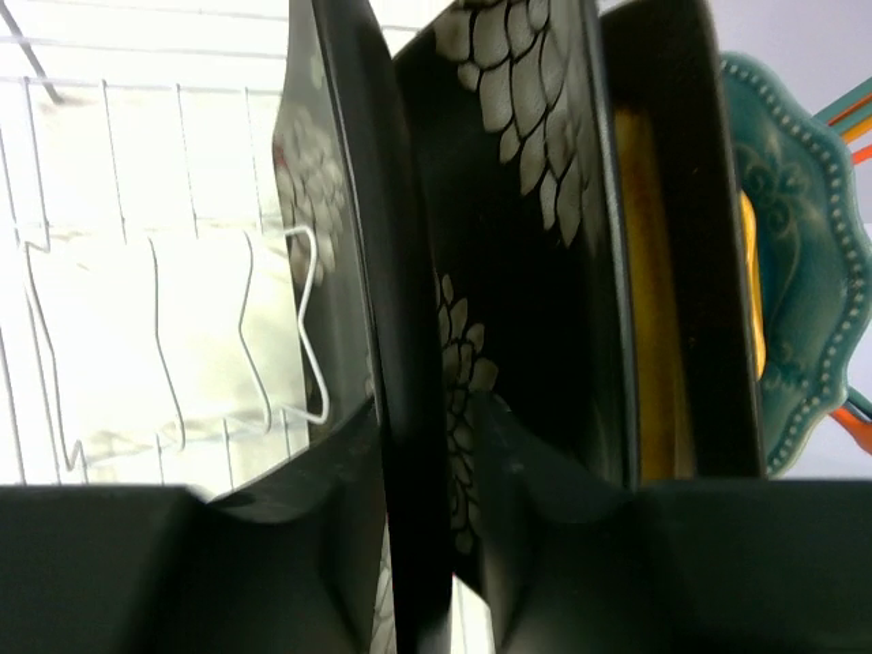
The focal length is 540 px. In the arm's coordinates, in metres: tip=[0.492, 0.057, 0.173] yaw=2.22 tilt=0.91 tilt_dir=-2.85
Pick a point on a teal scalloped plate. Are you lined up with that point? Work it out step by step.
Teal scalloped plate: at (795, 169)
Spot straight below the gripper: (312, 356)
Error right in the picture: about 0.121 m
Error up in the picture: about 0.072 m
Picture right, in the arm's axes = (cos(yaw), sin(yaw)) = (cos(2.22), sin(2.22)) = (-0.605, 0.797)
Picture up, in the arm's axes = (-sin(yaw), cos(yaw)) = (-0.797, -0.605)
Move = error right * picture right + error up * picture up = 0.121 * (-0.605, 0.797) + 0.072 * (-0.797, -0.605) = (-0.131, 0.053) m
New position = tip + move = (0.492, 0.057) + (-0.131, 0.053) = (0.361, 0.110) m
Length of the move = sqrt((-0.131)^2 + 0.053^2) = 0.141 m
Lined up (within 0.02 m)? 0.141 >= 0.02, so no
